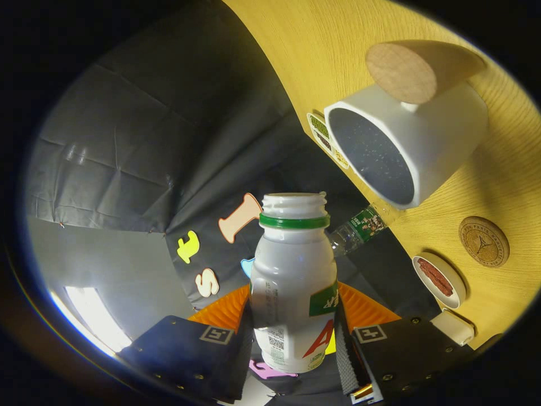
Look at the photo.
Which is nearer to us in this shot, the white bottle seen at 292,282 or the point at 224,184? the white bottle seen at 292,282
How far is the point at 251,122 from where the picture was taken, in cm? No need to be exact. about 76 cm
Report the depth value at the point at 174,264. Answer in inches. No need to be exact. about 44 in
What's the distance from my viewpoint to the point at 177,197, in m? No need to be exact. about 0.95 m
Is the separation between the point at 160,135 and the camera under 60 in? yes
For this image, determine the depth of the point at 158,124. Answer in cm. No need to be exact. about 59 cm
